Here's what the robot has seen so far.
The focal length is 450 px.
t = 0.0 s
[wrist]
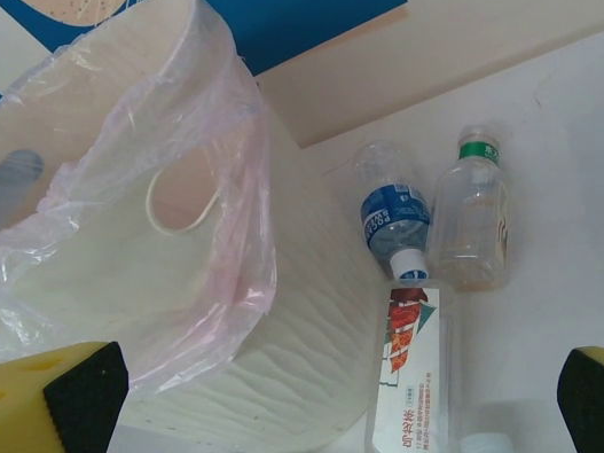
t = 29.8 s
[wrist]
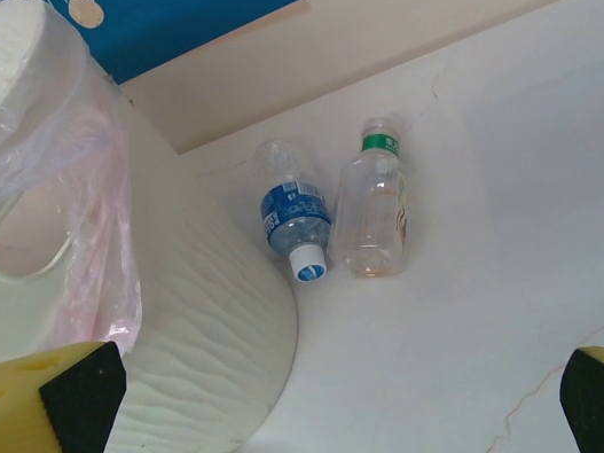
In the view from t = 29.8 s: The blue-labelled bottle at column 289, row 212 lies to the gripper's left.
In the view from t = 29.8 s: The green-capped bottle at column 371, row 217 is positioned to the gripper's right.
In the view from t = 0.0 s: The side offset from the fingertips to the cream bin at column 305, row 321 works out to 2.3 centimeters left.
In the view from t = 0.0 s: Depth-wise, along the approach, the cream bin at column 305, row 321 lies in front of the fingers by 15.9 centimeters.
